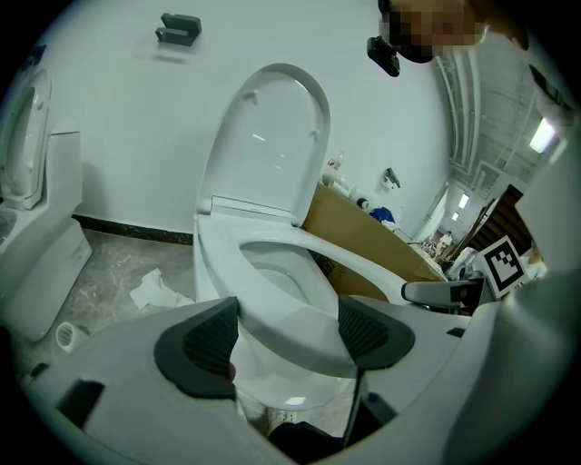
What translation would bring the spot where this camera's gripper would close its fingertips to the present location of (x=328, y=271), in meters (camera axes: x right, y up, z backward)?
(0.122, -0.086, -0.344)

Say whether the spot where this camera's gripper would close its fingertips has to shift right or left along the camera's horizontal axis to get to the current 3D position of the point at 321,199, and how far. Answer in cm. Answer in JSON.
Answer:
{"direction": "right", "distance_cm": 11.7}

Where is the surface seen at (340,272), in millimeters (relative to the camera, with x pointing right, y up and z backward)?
(162, -132, -416)

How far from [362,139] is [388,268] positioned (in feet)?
2.946

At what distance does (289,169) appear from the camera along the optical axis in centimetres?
47.1

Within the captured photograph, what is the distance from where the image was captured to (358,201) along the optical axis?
1.690 ft

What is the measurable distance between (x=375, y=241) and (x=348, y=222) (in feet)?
0.360

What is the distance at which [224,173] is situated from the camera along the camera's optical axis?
0.365m

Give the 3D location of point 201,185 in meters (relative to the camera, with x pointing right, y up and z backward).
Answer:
(-0.240, 0.123, -0.327)

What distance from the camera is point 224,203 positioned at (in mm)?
381

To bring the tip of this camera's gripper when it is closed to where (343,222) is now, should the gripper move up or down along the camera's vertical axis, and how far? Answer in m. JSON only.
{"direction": "up", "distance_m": 0.080}

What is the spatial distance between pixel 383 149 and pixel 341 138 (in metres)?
0.477

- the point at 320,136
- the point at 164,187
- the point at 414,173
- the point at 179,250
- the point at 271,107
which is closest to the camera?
the point at 271,107

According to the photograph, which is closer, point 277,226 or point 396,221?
point 277,226

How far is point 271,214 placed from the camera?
0.479 m

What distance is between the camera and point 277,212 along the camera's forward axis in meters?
0.506

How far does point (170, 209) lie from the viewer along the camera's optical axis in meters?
0.582

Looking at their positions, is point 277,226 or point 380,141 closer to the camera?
point 277,226

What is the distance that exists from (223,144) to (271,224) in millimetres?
291

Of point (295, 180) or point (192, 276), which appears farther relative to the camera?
point (192, 276)

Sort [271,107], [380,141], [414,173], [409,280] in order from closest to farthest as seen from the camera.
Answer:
[409,280], [271,107], [380,141], [414,173]

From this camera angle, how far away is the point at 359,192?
535 mm

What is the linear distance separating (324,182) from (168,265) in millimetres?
909

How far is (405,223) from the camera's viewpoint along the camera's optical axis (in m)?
2.061

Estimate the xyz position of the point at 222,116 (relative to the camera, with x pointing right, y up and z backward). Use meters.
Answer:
(-0.165, 0.280, -0.259)

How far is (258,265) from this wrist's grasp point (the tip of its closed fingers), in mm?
381

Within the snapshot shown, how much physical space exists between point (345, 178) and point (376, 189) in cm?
45.6
